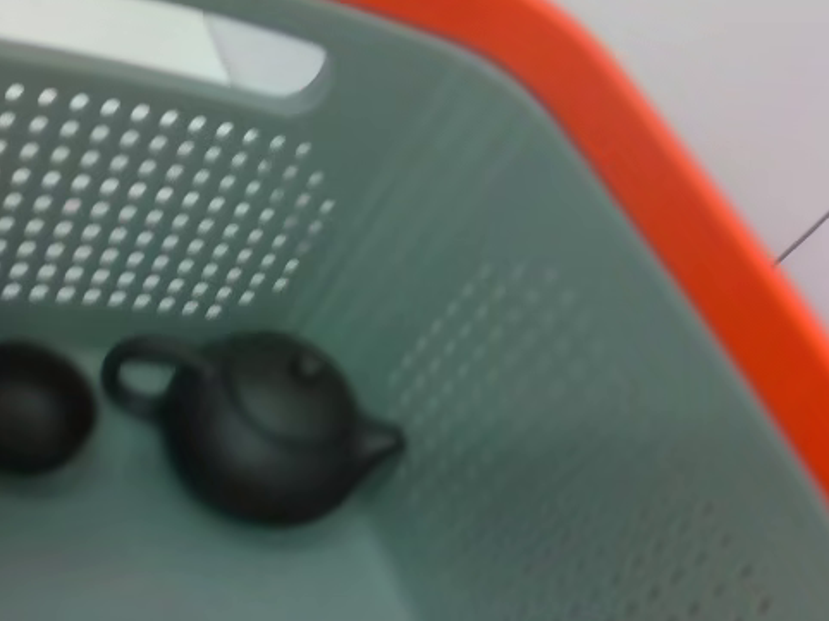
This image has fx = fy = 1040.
1. With pixel columns counted from the left edge, is the bin near (79, 190)'s column minus the centre column positive or negative?
(1) negative
(2) positive
(1) negative
2. After a pan to centre the bin near (79, 190) that stops halfway, on which side of centre does the bin near (79, 190) remain, right or left?
(1) left
(2) right
(1) left
3. Sweeping your eyes across from the right edge, would the dark teapot be seen after or before the midpoint?
(1) before
(2) after
(2) after
